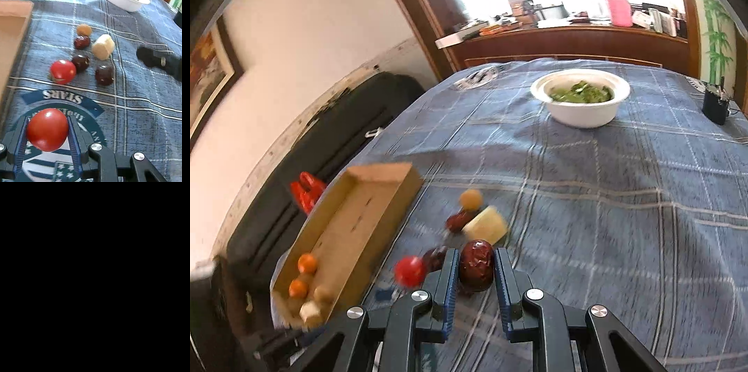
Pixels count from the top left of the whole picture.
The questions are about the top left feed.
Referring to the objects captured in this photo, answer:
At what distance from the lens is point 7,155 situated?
6.6cm

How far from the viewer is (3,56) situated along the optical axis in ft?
0.591

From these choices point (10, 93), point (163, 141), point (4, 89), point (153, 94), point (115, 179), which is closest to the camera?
point (115, 179)

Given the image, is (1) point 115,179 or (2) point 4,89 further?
(2) point 4,89

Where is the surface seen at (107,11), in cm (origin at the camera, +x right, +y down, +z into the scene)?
(5.2, -18.9, 31.8)

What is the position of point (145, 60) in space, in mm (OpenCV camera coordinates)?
(57, -29, 138)

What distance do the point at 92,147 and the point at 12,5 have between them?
27.4 centimetres

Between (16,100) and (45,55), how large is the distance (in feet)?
0.269

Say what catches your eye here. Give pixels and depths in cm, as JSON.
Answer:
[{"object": "tomato", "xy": [47, 133], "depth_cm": 9.7}]

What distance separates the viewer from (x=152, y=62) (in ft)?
0.436

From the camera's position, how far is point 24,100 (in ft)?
0.533

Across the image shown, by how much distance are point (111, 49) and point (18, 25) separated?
0.171 m

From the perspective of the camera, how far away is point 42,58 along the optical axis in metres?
0.201

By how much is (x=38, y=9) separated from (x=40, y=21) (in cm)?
4.8

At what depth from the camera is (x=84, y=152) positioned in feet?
0.261

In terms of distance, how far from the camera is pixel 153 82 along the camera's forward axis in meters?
0.245

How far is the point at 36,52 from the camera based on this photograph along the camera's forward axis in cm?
20.3

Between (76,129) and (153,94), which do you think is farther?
(153,94)
